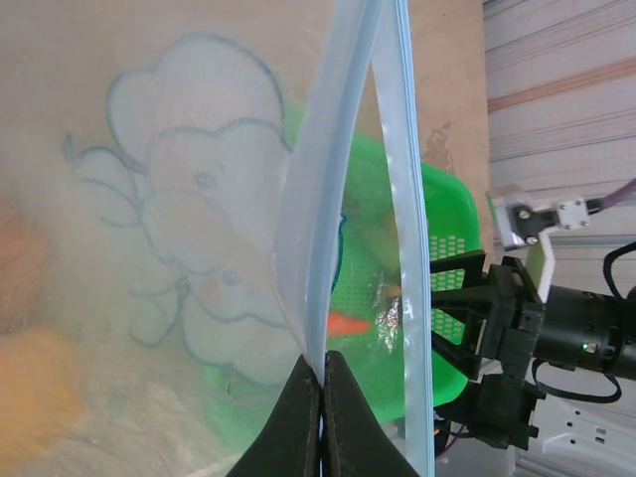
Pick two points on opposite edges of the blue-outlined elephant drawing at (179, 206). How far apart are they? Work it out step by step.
Actual size: about 26.1 cm
Endpoints: (172, 45), (185, 345)
Apparent size = sqrt((185 - 172)^2 + (345 - 45)^2) = 300 px
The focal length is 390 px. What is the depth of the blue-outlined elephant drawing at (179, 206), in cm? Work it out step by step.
Distance from the camera = focal length * actual size / apparent size = 390 * 26.1 / 300 = 33.9 cm
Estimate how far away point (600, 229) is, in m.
0.695
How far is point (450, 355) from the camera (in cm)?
27.8
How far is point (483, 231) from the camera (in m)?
0.739
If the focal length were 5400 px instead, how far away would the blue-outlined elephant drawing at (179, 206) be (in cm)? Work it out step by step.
Distance from the camera = focal length * actual size / apparent size = 5400 * 26.1 / 300 = 469.8 cm
